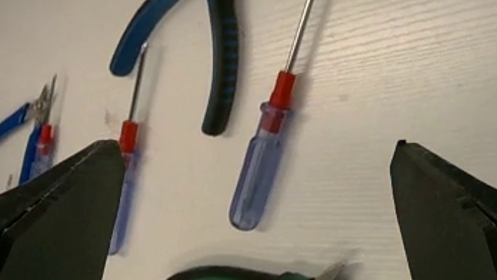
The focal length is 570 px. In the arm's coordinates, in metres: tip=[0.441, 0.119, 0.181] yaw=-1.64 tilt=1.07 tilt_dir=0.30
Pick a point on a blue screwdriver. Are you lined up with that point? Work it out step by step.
Blue screwdriver: at (273, 127)
Where the gripper would land if lowered vertically: (449, 142)
Error right in the image ≈ -0.099 m
Error up in the image ≈ 0.009 m
Image right, in the arm's axes = (cos(yaw), sin(yaw)) = (cos(-1.64), sin(-1.64)) = (-0.069, -0.998)
Image up, in the arm's axes = (-sin(yaw), cos(yaw)) = (0.998, -0.069)
Move = error right × image right + error up × image up = -0.099 × (-0.069, -0.998) + 0.009 × (0.998, -0.069) = (0.016, 0.098) m
Goal = tip + move = (0.441, 0.119) + (0.016, 0.098) = (0.457, 0.217) m
Length of the move = √(0.016² + 0.098²) = 0.099 m
Lined up (within 0.02 m)? 0.099 ≥ 0.02, so no
